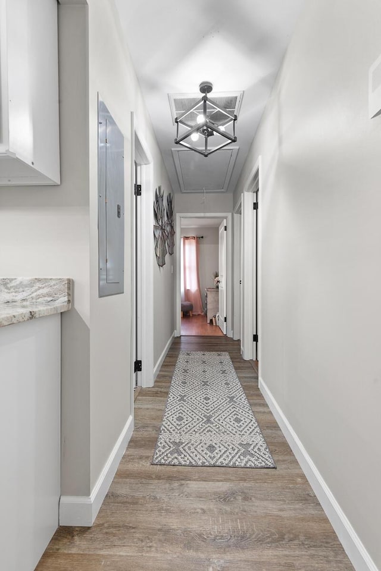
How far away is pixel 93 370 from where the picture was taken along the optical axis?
4.23 ft

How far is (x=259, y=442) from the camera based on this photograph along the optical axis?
1847 millimetres

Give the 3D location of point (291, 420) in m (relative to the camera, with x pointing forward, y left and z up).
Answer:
(1.83, -0.60, -0.81)

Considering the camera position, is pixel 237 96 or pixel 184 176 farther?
pixel 184 176

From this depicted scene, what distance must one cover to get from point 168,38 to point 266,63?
69cm

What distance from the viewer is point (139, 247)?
8.96 ft

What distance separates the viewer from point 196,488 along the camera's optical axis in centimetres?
146

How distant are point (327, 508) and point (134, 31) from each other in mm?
2631

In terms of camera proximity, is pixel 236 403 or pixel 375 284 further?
pixel 236 403

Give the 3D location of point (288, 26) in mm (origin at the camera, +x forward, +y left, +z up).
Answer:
(1774, -568, 1503)

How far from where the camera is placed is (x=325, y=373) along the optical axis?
4.42ft

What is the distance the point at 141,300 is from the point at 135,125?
4.58 ft

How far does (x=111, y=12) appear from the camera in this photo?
5.00ft

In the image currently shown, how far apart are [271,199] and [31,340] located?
196cm

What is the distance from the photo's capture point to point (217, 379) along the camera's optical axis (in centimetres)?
295

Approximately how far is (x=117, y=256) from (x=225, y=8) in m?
1.46

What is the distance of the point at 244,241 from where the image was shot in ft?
12.0

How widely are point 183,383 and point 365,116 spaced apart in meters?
2.43

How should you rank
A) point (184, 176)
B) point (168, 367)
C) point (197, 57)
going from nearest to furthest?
1. point (197, 57)
2. point (168, 367)
3. point (184, 176)

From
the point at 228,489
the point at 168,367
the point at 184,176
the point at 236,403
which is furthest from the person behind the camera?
the point at 184,176

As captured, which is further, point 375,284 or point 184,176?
point 184,176

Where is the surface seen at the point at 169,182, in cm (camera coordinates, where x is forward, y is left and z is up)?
(431, 29, 145)

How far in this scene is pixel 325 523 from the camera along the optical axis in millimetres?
1242
